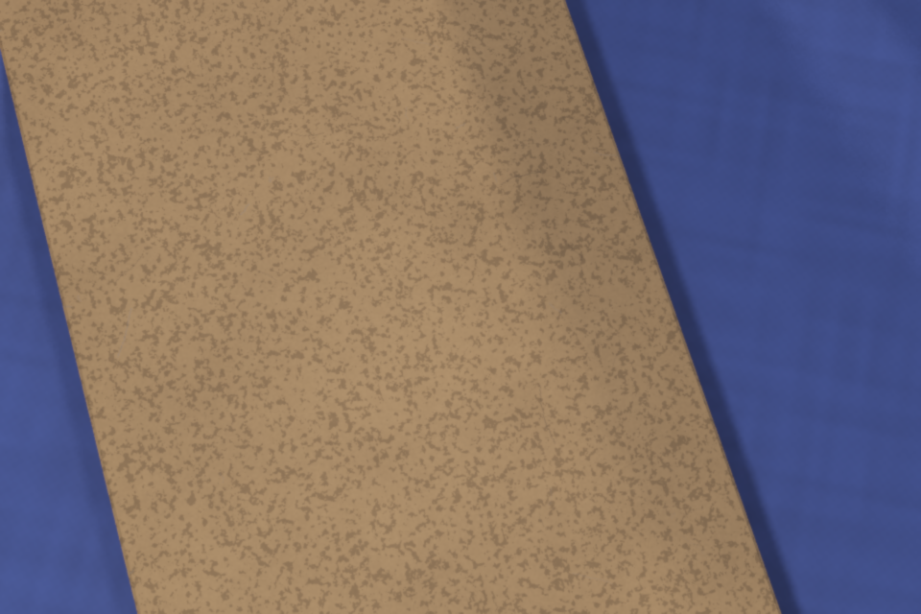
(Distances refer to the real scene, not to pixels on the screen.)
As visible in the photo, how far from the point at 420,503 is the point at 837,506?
3.90 inches

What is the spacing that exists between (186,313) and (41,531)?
60 millimetres

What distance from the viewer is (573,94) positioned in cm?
35.3

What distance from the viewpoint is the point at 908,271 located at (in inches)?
14.52

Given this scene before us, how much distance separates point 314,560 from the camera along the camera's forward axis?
1.054ft

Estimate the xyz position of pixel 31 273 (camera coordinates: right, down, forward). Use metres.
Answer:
(-0.101, -0.008, 0.359)

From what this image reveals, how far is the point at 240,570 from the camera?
1.050 ft

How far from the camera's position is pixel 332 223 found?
0.342m

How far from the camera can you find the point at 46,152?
34.4cm

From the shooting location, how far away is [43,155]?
13.52 inches

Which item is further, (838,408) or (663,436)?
(838,408)

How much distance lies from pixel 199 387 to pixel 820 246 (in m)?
0.152

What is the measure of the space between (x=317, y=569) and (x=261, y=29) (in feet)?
0.411

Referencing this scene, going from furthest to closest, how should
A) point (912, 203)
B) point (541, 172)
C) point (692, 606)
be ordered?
1. point (912, 203)
2. point (541, 172)
3. point (692, 606)

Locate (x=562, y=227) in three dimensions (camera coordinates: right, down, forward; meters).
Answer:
(0.023, -0.018, 0.344)

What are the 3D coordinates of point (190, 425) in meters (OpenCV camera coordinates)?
(-0.058, 0.025, 0.328)

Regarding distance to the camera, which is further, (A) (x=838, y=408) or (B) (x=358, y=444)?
(A) (x=838, y=408)

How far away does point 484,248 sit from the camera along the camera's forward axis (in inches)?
13.46

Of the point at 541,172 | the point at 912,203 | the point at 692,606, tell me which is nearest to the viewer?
the point at 692,606

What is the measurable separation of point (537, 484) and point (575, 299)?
0.042 metres

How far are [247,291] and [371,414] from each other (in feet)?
0.128

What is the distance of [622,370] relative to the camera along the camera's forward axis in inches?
13.21

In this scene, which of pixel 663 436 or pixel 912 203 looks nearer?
pixel 663 436
